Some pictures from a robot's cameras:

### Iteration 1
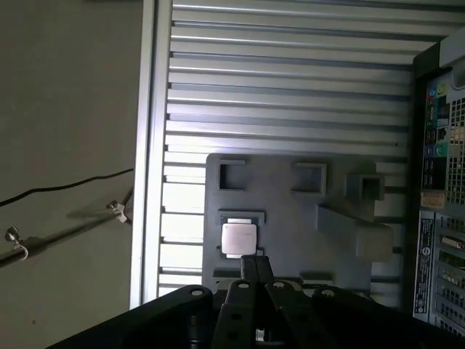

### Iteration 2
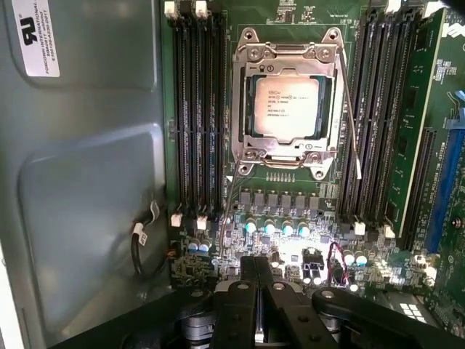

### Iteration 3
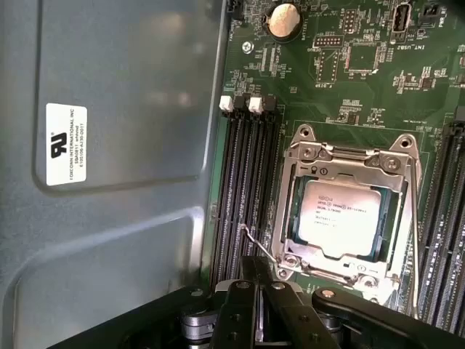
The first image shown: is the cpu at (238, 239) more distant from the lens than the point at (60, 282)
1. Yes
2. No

2

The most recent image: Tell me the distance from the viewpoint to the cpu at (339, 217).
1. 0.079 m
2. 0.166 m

2

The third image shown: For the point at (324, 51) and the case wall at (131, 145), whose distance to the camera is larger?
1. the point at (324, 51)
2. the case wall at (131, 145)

1

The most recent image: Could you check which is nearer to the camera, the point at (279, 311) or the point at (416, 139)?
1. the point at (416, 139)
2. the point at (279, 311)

2

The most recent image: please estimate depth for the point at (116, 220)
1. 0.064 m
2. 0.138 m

2

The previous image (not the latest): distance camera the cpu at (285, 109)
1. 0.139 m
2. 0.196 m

2

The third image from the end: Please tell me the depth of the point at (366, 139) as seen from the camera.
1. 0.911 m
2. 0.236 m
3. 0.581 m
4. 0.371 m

4

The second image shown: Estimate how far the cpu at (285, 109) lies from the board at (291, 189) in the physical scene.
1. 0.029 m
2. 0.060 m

2

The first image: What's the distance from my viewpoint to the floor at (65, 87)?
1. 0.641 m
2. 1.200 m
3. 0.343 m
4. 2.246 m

2

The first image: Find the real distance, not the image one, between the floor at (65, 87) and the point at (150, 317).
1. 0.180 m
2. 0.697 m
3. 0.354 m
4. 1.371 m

4

